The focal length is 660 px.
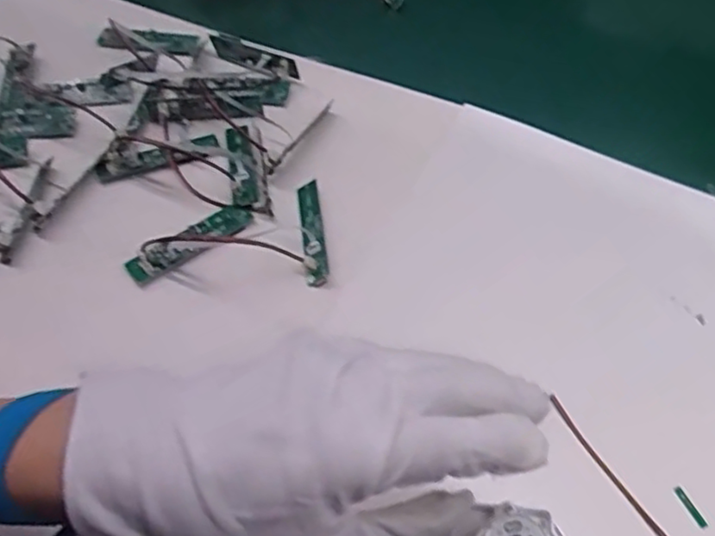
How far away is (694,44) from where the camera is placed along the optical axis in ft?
4.883

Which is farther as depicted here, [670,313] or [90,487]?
[670,313]

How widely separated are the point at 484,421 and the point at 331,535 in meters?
0.063

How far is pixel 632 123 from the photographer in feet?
5.535

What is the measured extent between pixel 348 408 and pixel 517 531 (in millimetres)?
85

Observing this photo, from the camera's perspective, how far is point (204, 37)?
556 millimetres

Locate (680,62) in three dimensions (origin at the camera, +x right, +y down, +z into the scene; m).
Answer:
(0.795, -0.506, 1.544)

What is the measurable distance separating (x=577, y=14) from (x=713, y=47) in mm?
326

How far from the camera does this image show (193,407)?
235mm

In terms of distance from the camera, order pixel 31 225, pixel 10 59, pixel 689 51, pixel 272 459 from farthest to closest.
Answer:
pixel 689 51
pixel 10 59
pixel 31 225
pixel 272 459

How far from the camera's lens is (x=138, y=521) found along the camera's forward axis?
0.222 metres

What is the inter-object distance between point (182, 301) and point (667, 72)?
1.554 metres

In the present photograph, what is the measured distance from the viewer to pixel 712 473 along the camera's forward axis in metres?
0.336

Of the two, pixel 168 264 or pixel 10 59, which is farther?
pixel 10 59

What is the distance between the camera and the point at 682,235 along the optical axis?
0.412 m

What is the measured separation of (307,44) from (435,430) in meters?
0.574

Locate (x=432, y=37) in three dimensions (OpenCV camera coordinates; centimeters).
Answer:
(18.2, -54.9, 154.7)

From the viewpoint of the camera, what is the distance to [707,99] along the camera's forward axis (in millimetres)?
1588

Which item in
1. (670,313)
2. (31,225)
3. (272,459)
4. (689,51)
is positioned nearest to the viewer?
(272,459)

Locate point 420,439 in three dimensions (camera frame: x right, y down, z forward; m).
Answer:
(0.021, 0.056, 0.218)

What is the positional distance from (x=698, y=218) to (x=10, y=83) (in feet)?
1.693

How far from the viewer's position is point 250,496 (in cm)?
21.3

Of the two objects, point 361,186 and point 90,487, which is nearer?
point 90,487
